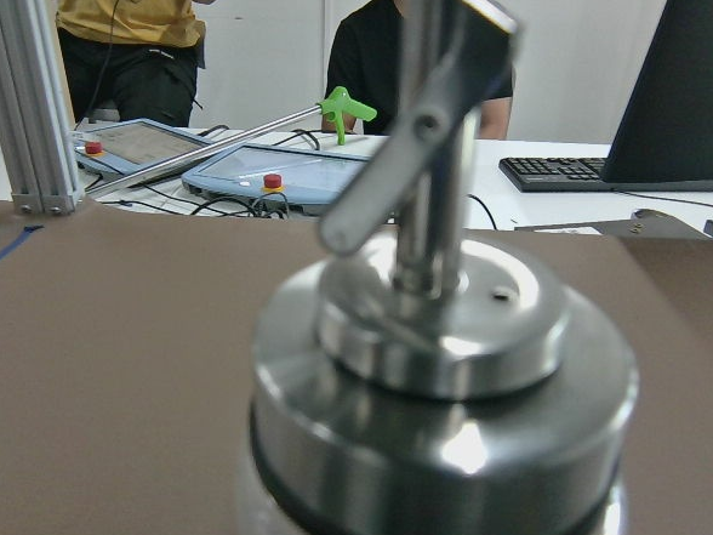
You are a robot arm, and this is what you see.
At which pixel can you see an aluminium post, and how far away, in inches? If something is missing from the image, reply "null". column 18, row 91, 21 inches
